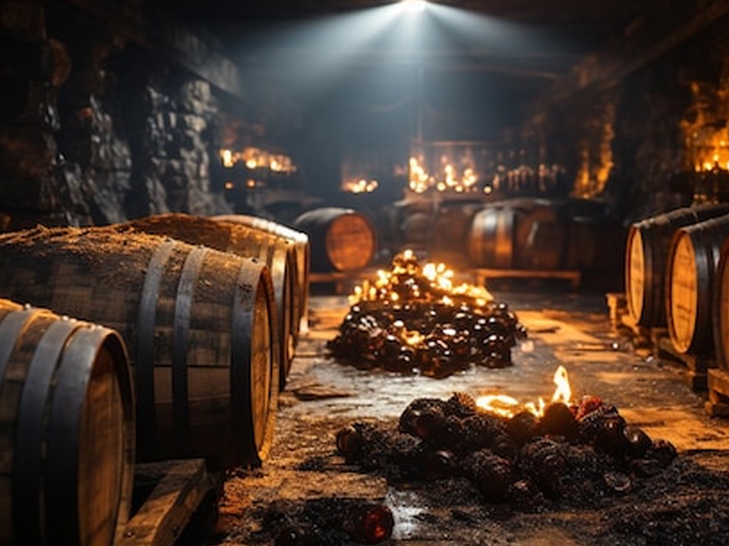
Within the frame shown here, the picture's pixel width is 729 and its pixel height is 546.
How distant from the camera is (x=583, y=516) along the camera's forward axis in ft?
10.1

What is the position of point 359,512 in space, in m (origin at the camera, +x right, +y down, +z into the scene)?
(-0.02, 0.90, 2.92)

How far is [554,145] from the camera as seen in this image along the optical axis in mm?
16603

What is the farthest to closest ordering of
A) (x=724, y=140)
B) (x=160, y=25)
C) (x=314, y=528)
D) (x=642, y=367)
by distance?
(x=160, y=25), (x=724, y=140), (x=642, y=367), (x=314, y=528)

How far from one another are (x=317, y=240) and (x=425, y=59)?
6.20m

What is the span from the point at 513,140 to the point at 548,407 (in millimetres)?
16843

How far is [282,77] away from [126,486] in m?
16.0

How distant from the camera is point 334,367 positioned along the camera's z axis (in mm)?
6087

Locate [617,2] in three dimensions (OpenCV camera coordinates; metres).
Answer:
(3.23, -3.47, 9.70)

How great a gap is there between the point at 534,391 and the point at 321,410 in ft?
4.96

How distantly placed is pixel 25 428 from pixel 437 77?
1905cm

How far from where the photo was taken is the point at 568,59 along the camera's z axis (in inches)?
561

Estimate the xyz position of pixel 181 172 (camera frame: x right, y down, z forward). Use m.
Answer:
(-2.60, -1.43, 11.33)

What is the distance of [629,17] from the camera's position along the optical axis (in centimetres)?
1058

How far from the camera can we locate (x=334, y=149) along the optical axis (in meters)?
20.2

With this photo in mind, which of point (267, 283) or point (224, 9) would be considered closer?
point (267, 283)

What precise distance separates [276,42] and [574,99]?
19.4 ft

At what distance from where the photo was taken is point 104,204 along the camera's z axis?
8.57m

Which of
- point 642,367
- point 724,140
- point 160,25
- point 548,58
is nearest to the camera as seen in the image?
point 642,367

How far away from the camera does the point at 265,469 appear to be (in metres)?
3.67

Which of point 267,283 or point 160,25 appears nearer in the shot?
point 267,283

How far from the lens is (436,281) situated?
8.00 metres

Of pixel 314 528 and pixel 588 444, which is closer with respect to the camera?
pixel 314 528
